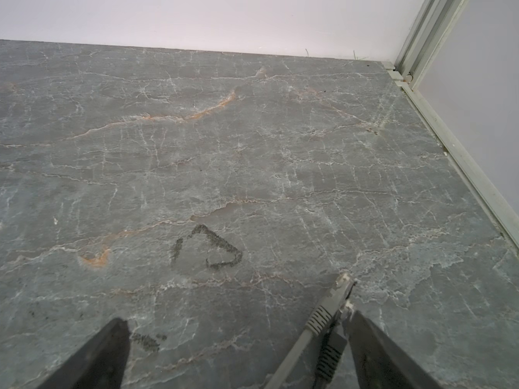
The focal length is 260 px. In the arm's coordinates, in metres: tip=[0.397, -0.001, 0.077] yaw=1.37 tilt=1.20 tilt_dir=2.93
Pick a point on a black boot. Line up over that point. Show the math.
Black boot: at (330, 356)
Spot straight below the gripper: (234, 367)
Offset right in the picture ≈ 0.052 m
Offset up in the picture ≈ 0.004 m
Picture right, in the arm's axes = (cos(yaw), sin(yaw)) = (cos(1.37), sin(1.37)) = (0.199, 0.980)
Picture up, in the arm's axes = (-sin(yaw), cos(yaw)) = (-0.980, 0.199)
Move = offset right × picture right + offset up × picture up = 0.052 × (0.199, 0.980) + 0.004 × (-0.980, 0.199) = (0.006, 0.052) m
New position = tip + move = (0.397, -0.001) + (0.006, 0.052) = (0.403, 0.051) m
Distance to move = √(0.006² + 0.052²) = 0.052 m
Lined up before the move (within 0.02 m)? 0.052 ≥ 0.02, so no
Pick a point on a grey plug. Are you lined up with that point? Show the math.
Grey plug: at (341, 288)
Spot straight below the gripper: (234, 367)
Offset right in the picture ≈ 0.069 m
Offset up in the picture ≈ 0.038 m
Picture right, in the arm's axes = (cos(yaw), sin(yaw)) = (cos(1.37), sin(1.37)) = (0.199, 0.980)
Picture up, in the arm's axes = (-sin(yaw), cos(yaw)) = (-0.980, 0.199)
Move = offset right × picture right + offset up × picture up = 0.069 × (0.199, 0.980) + 0.038 × (-0.980, 0.199) = (-0.024, 0.075) m
New position = tip + move = (0.397, -0.001) + (-0.024, 0.075) = (0.373, 0.074) m
Distance to move = √((-0.024)² + 0.075²) = 0.079 m
Lined up (within 0.02 m)? 0.079 ≥ 0.02, so no
